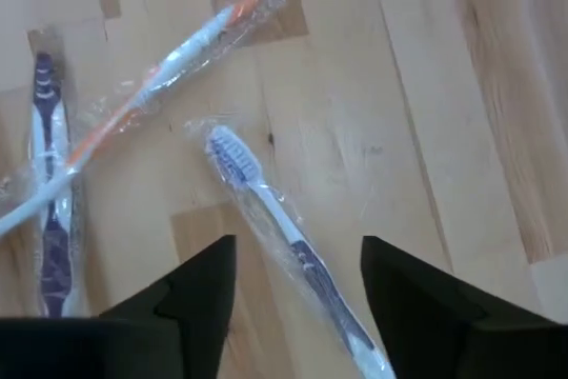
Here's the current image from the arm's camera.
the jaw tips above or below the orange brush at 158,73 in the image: below
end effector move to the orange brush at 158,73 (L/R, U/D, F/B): left 0.063m, then up 0.051m, then forward 0.075m
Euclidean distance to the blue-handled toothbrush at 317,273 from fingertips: 0.061m
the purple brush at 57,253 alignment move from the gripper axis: left 0.100m, then down 0.020m
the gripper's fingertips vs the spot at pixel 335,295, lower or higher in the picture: higher
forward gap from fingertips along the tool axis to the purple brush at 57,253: 0.029m
